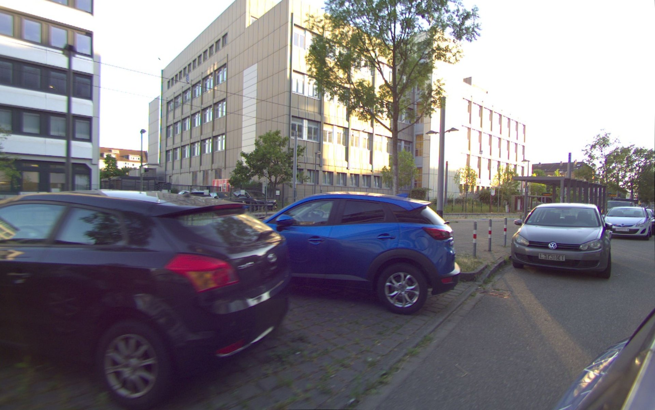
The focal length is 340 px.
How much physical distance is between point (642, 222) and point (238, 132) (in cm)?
3854

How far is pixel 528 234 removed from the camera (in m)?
7.29

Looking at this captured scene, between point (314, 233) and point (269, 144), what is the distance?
28.0 meters

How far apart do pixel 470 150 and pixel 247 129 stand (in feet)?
132

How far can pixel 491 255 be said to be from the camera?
8.33 meters

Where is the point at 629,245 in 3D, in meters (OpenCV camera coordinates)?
(10.87, 1.50, 12.02)

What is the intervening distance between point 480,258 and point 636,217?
42.9 ft

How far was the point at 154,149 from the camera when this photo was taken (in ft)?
242

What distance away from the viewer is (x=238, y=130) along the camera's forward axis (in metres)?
43.0

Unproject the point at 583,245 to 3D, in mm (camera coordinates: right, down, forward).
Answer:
(5030, 825, 6548)

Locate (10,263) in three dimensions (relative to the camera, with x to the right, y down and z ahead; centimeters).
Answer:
(-242, 46, 263)

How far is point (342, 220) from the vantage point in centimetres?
471

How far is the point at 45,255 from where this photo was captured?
2540 mm

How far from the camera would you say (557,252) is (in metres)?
6.72

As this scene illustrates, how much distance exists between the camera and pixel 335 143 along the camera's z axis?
39.7 metres

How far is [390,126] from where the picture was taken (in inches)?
290

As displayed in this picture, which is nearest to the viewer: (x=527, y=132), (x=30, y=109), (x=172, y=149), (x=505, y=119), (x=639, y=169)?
(x=30, y=109)

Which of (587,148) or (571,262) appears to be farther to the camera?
(587,148)

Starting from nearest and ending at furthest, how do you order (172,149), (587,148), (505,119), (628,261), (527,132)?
(628,261) < (587,148) < (172,149) < (505,119) < (527,132)

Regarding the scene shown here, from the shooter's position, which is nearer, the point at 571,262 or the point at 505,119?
the point at 571,262

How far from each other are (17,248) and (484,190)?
6719cm

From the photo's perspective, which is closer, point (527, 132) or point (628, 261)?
point (628, 261)

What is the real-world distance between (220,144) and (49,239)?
156ft
